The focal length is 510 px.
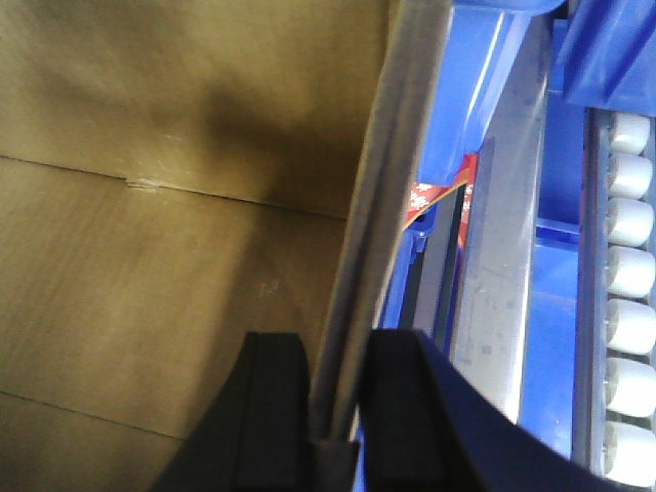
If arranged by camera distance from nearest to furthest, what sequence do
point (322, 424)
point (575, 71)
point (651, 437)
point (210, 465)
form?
point (210, 465) → point (322, 424) → point (651, 437) → point (575, 71)

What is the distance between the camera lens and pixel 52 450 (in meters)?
0.275

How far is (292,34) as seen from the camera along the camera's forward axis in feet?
0.675

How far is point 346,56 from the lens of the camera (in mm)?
207

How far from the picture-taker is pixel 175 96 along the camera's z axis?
264mm

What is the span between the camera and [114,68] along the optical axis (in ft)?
0.830

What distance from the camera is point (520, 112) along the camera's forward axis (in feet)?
1.164

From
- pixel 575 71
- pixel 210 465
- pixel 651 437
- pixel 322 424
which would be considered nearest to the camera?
pixel 210 465

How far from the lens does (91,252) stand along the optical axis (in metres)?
0.319

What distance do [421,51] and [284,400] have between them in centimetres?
7.3

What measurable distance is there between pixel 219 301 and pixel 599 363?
0.224m

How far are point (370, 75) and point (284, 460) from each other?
0.574 feet

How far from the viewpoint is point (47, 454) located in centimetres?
27.4

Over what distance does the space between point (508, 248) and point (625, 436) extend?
0.376ft

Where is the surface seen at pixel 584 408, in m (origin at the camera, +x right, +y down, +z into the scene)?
(0.152, 0.107, 0.303)

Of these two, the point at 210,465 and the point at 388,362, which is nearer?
the point at 210,465

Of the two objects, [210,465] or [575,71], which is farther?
[575,71]

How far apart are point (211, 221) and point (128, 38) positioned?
0.127m

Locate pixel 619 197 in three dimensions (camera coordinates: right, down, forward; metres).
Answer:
(0.195, -0.021, 0.343)

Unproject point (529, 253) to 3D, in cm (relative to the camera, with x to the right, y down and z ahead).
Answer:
(11.8, 1.4, 29.8)

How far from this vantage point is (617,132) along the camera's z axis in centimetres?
36.5

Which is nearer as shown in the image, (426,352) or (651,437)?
(426,352)

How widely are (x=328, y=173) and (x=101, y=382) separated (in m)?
0.173
